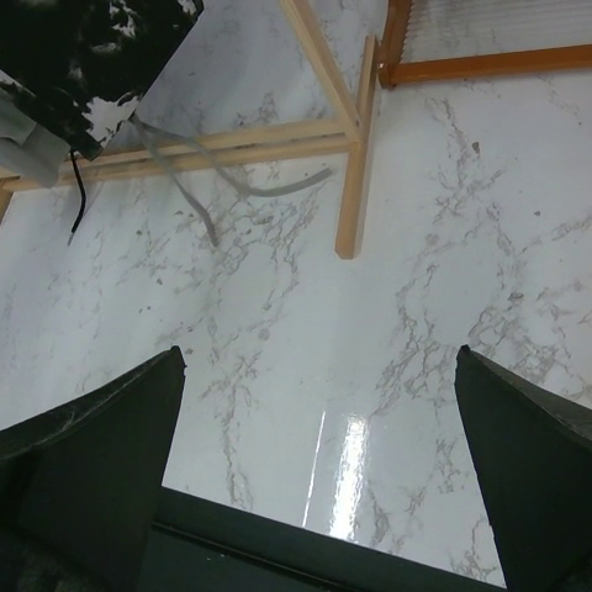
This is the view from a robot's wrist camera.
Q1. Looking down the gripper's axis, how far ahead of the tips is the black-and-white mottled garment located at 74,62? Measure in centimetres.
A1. About 34.3 cm

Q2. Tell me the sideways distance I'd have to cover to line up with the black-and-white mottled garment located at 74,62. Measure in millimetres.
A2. Left: 211 mm

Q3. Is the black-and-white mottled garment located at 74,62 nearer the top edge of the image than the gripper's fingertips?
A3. Yes

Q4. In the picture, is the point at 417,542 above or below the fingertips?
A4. Below

